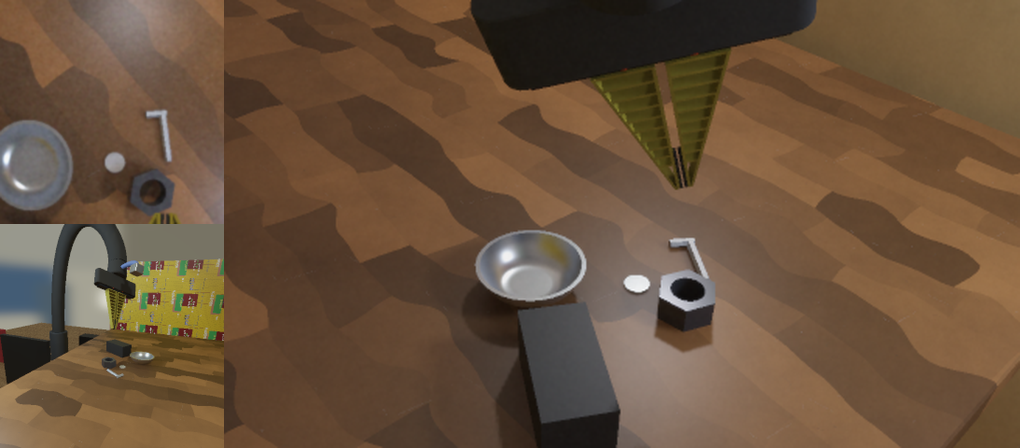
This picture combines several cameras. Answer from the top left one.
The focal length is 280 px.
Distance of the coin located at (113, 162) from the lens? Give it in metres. 0.259 m
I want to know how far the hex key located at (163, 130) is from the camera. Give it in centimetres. 26.4 cm
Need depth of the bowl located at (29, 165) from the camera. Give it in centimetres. 25.0 cm
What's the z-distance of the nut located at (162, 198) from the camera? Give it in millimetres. 246 mm
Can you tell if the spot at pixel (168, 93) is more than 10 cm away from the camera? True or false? true
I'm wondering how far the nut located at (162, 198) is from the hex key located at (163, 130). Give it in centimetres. 6.5 cm
